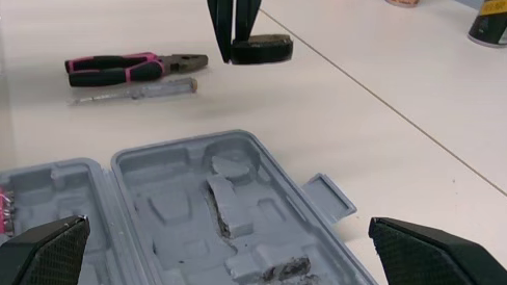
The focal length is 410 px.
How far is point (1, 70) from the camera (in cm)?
43.7
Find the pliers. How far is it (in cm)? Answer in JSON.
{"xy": [97, 70], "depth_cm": 40.4}
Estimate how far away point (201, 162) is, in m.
0.324
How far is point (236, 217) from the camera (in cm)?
27.4
